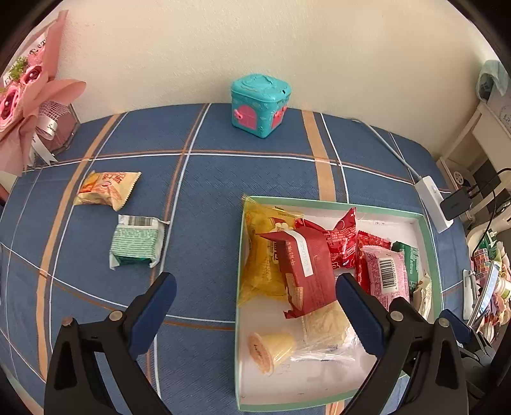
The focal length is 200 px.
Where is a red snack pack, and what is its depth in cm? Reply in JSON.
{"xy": [302, 250], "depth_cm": 14.7}
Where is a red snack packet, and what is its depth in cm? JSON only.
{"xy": [364, 239], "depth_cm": 23.0}
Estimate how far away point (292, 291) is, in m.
0.145
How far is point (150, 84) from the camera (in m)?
0.288
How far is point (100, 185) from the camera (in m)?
0.197
